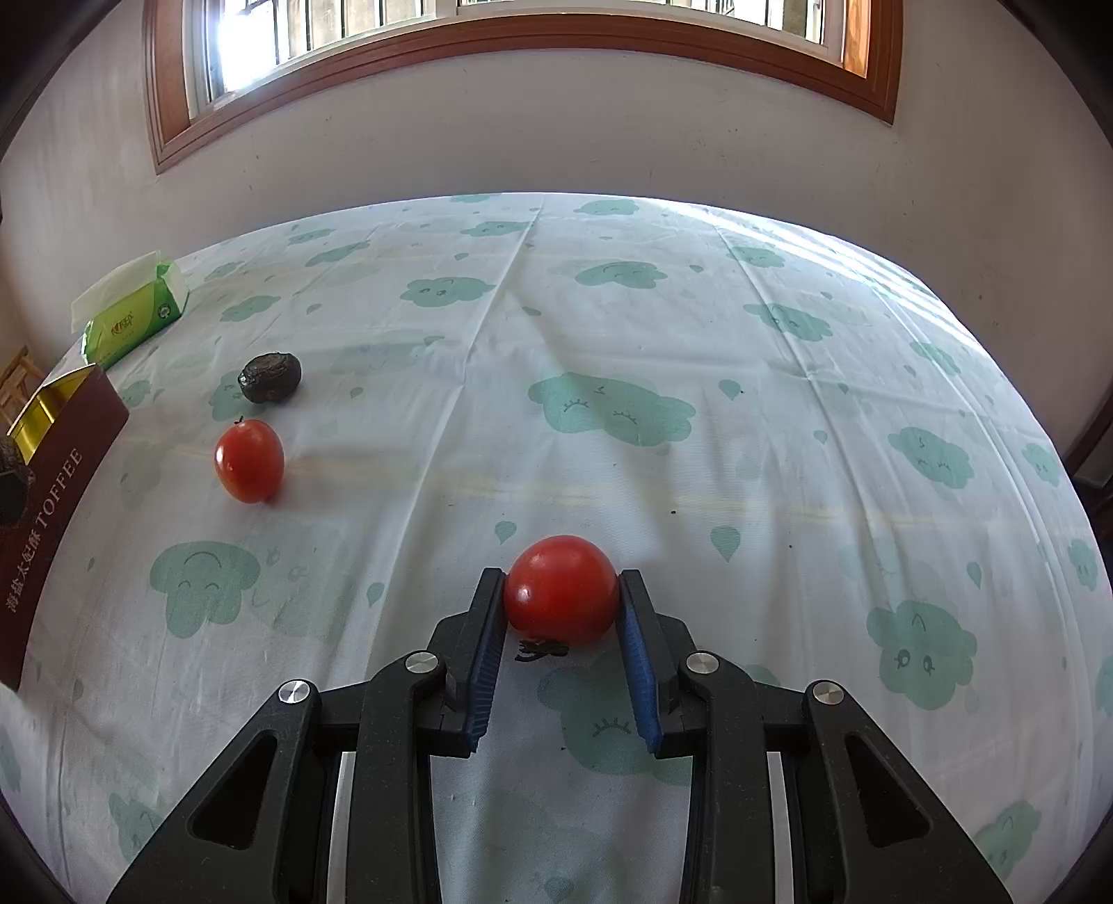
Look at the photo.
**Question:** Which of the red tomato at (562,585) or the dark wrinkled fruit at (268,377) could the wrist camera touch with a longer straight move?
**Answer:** the dark wrinkled fruit

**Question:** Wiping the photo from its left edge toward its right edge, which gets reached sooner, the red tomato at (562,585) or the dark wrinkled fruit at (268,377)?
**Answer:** the dark wrinkled fruit

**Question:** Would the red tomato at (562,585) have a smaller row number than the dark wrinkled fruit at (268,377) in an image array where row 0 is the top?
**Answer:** no

